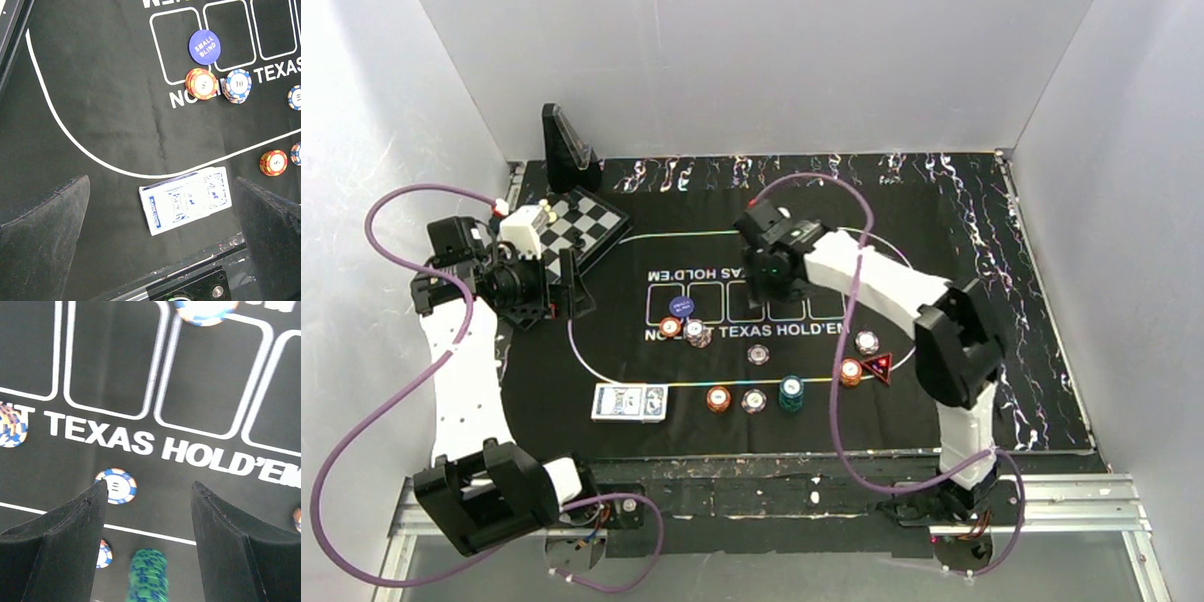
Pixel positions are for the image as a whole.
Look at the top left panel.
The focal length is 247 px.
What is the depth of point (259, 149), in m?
0.394
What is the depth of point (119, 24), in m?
0.311
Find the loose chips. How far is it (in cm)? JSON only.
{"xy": [273, 162], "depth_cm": 38.4}
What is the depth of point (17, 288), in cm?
8.1
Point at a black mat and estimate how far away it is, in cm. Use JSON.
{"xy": [93, 125], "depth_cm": 31.8}
